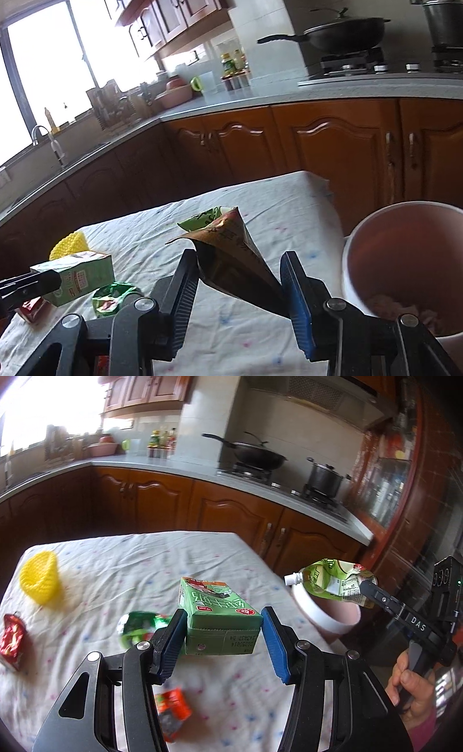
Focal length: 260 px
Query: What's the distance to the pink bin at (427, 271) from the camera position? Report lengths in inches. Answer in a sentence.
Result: Measured from the camera, the pink bin at (427, 271) is 11.1 inches away.
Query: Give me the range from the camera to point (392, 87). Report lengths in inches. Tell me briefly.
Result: The z-distance from the camera to point (392, 87) is 20.2 inches.
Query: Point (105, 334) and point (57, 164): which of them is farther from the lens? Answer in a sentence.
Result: Between point (105, 334) and point (57, 164), the greater distance from the camera belongs to point (57, 164).
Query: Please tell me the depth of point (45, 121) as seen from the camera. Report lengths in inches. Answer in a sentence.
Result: The distance between the camera and point (45, 121) comes out to 60.7 inches.
